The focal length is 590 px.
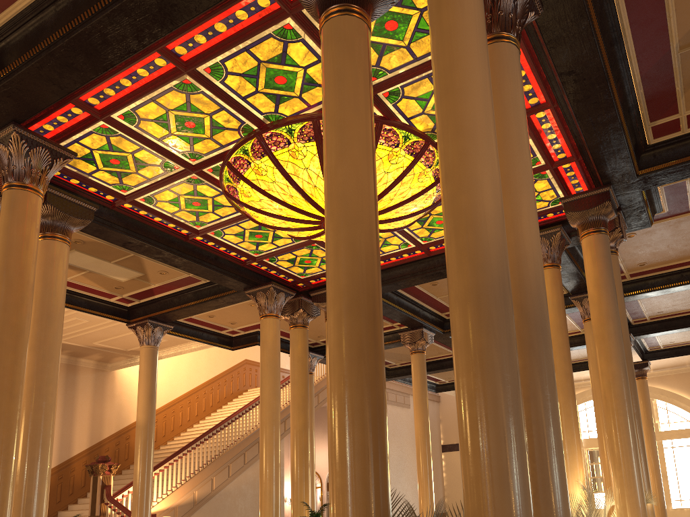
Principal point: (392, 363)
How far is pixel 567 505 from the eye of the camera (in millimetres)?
3622

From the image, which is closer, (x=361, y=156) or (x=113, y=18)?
(x=361, y=156)

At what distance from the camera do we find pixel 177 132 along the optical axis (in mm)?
6483

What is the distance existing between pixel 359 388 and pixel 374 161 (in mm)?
1544

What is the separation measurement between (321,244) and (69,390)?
32.8 feet

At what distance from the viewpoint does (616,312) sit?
7.49m

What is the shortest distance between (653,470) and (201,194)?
52.0 ft

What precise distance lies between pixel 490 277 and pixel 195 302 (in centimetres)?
908

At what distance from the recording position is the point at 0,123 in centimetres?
572

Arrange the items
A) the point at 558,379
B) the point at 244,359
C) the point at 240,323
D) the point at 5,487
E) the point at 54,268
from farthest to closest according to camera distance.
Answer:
the point at 244,359 > the point at 240,323 > the point at 558,379 > the point at 54,268 > the point at 5,487

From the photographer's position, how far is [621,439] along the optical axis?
23.3 ft

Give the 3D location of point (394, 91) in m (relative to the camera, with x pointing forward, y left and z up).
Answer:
(6.04, 0.00, 2.79)

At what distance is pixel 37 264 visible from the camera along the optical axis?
6.88 m

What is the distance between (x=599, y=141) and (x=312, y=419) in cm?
1011

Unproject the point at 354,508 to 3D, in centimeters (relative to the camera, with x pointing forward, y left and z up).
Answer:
(325, 19, -81)

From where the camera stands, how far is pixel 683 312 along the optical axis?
14.5 m

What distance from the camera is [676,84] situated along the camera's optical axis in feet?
20.4

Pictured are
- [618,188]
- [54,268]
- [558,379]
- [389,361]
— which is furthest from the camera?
[389,361]

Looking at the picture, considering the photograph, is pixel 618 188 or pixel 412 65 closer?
pixel 412 65

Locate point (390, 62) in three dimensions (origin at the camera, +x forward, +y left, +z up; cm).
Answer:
(562, 5, 289)

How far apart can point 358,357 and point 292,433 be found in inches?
294

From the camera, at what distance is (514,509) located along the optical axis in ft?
9.39

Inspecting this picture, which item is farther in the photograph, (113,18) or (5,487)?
(5,487)
